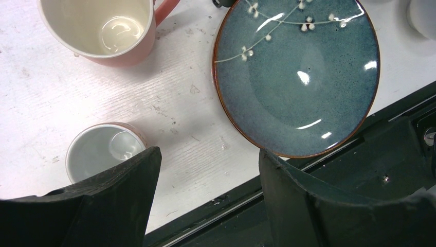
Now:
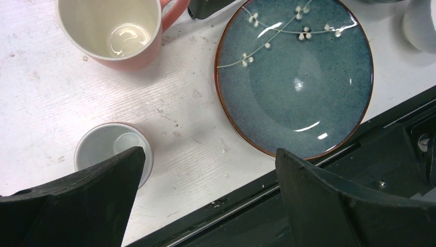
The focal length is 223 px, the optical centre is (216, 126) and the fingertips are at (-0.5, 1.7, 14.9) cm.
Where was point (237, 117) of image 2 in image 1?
[236, 114]
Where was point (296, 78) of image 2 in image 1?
[298, 72]
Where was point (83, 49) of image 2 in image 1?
[72, 47]
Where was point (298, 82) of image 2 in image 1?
[300, 76]
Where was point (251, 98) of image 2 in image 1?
[251, 94]
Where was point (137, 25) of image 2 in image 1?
[129, 17]
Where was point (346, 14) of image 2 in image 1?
[352, 2]
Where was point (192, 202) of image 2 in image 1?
[191, 200]
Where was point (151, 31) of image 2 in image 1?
[144, 24]
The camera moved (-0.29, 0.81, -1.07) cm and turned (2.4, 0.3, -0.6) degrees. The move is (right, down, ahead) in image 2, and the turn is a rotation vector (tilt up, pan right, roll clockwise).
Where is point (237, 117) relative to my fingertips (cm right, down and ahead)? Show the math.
In image 1: (236, 114)
Lens distortion: small
With the camera's turn undone = (236, 114) rotated by (-2.4, -0.3, 0.6) degrees = (235, 124)
Shift in y = 124 - 117 = 7 px, too small to triangulate
Depth by eye ≈ 26.2 cm
Right of the camera = (x - centre x) · depth / focal length = (237 - 216) · 26.2 / 223 = 2.5 cm
Down from the camera = (y - centre y) · depth / focal length = (117 - 126) · 26.2 / 223 = -1.1 cm
Offset = (right, down, depth) - fingertips = (2.5, -1.1, 26.2) - (-0.5, 1.7, 14.9) = (3.0, -2.8, 11.3) cm
Between the fingers? no
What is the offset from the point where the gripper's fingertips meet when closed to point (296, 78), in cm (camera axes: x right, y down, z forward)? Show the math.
In image 1: (298, 72)
Lens distortion: small
With the camera's turn undone = (298, 72) rotated by (-2.4, -0.3, 0.6) degrees = (296, 83)
Shift in y = 83 - 78 = 5 px, too small to triangulate
Depth by eye ≈ 29.1 cm
Right of the camera = (x - centre x) · depth / focal length = (296 - 216) · 29.1 / 223 = 10.4 cm
Down from the camera = (y - centre y) · depth / focal length = (78 - 126) · 29.1 / 223 = -6.3 cm
Offset = (right, down, depth) - fingertips = (10.4, -6.3, 29.1) - (-0.5, 1.7, 14.9) = (10.9, -8.0, 14.2) cm
Between the fingers? no
